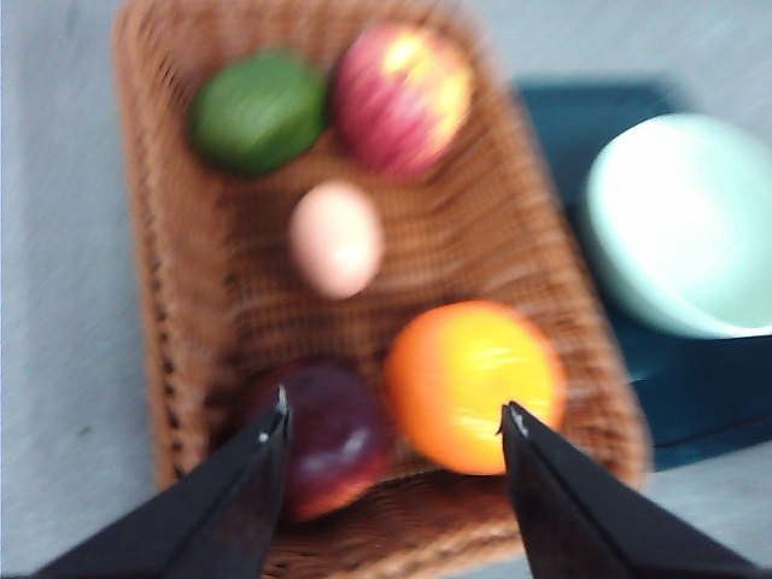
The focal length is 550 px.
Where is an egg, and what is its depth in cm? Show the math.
Position in the image: (335, 232)
Opposite edges: (300, 201), (374, 276)
Size in the image = √((374 - 300)² + (276 - 201)²) = 105 px
Actual size ≈ 5.2 cm
Distance = focal length × actual size / size in the image = 550 × 5.2 / 105 = 27.2 cm
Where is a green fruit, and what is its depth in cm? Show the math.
Position in the image: (256, 115)
Opposite edges: (193, 146), (323, 81)
Size in the image = √((323 - 193)² + (146 - 81)²) = 145 px
Actual size ≈ 7.6 cm
Distance = focal length × actual size / size in the image = 550 × 7.6 / 145 = 28.8 cm
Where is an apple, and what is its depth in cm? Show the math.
Position in the image: (403, 79)
Opposite edges: (338, 68), (458, 128)
Size in the image = √((458 - 338)² + (128 - 68)²) = 134 px
Actual size ≈ 6.9 cm
Distance = focal length × actual size / size in the image = 550 × 6.9 / 134 = 28.3 cm
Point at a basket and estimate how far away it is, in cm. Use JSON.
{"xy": [475, 229], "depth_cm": 31.2}
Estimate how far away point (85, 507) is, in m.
0.242
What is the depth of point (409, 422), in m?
0.235
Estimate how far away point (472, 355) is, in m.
0.233
